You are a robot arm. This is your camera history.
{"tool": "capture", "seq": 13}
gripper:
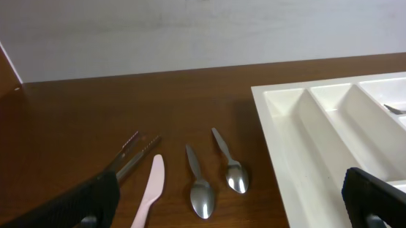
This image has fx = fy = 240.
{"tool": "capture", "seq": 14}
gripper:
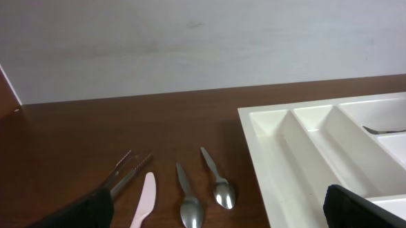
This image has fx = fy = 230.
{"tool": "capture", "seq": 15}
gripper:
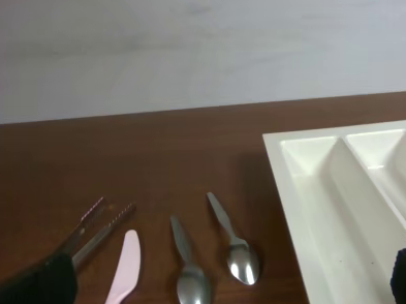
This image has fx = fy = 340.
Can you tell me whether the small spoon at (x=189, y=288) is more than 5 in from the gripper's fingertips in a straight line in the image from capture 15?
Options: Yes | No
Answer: Yes
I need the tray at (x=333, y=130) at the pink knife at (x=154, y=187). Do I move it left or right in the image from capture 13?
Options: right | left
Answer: left
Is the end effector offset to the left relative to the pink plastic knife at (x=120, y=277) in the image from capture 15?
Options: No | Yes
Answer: No
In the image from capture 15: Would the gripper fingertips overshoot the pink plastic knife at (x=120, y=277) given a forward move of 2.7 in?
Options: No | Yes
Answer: No
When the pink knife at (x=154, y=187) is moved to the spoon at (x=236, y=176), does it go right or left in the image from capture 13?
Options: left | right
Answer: right
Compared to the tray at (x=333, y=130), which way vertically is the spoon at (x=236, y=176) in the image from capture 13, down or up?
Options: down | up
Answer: down
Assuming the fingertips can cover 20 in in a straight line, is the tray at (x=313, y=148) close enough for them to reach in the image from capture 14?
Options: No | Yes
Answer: Yes
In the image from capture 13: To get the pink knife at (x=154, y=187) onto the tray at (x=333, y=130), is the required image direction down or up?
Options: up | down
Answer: up
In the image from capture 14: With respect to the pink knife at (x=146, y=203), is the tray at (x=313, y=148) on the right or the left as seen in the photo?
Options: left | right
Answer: right
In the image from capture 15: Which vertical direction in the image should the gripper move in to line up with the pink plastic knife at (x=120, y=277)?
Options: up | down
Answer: down
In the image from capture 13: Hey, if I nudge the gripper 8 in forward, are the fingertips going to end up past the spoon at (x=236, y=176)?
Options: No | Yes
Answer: Yes
